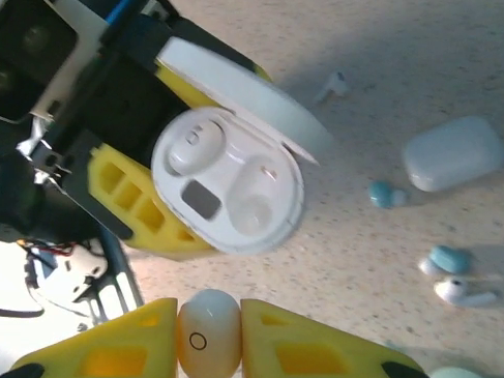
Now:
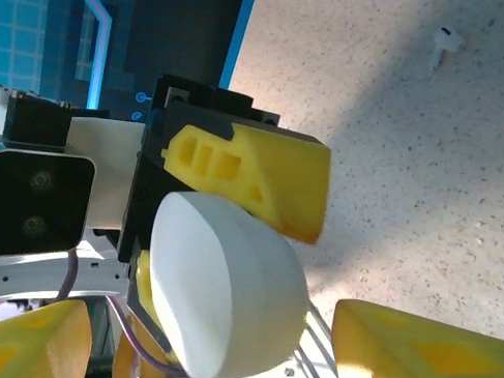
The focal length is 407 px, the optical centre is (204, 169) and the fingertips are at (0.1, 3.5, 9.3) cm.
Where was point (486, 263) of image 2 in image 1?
[302, 267]
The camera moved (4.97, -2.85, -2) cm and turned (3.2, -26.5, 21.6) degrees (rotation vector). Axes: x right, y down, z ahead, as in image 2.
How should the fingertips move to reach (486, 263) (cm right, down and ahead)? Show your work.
In image 1: (302, 267)
Lens distortion: small
Without the rotation = (302, 267) rotated by (-3.2, 26.5, -21.6) degrees = (594, 224)
Shift in x = 594 - 486 = 108 px
Pixels from centre = 594 - 204 = 390 px
Depth = (focal length * move right - pixels from centre * move ahead) / shift = (407 * 4.97 - 390 * (-2)) / 108 = (2022.79 - (-780)) / 108 = 2802.79 / 108 = 26.0 cm
Right of the camera ~ 18.4 cm
Down from the camera ~ 6.1 cm
Offset = (right, down, depth) - fingertips = (18.4, 6.1, 26.0) - (0.1, 3.5, 9.3) = (18.3, 2.6, 16.7) cm
If I closed now, would that point be between the fingertips? no
